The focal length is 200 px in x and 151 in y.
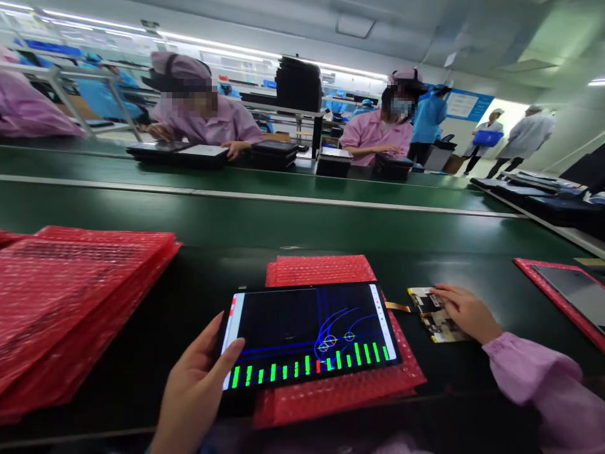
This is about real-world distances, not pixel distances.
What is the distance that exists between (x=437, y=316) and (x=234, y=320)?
34.8 cm

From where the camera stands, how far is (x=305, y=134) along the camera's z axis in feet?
12.941

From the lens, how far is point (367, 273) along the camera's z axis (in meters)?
0.396

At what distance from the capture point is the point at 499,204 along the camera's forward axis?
88.1 cm

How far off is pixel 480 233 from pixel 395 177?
58.2 cm

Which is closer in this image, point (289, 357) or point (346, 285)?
point (289, 357)

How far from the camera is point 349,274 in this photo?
1.295 feet

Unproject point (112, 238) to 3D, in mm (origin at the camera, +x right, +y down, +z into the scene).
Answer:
(-324, 26, 437)

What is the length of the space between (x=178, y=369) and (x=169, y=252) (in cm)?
25.6

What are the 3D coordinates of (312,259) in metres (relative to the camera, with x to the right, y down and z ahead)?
(0.024, 0.091, 0.431)

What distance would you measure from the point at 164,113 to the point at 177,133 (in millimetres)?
317

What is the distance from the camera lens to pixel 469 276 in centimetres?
97.1

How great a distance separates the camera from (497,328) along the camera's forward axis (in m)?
0.272

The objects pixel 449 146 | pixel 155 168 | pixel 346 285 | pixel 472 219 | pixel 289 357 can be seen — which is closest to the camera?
pixel 289 357

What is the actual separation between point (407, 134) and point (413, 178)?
8.656ft

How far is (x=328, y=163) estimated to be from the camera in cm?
101.3

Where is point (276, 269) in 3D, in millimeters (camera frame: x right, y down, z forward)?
(-45, 110, 409)

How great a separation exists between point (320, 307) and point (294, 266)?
0.405ft

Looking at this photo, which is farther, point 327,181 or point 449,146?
point 449,146

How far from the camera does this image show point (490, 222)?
0.795 meters

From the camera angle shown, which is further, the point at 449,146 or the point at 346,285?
the point at 449,146

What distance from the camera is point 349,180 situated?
1028 mm

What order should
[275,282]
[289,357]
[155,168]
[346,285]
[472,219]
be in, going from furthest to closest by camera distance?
[155,168] > [472,219] > [275,282] > [346,285] > [289,357]
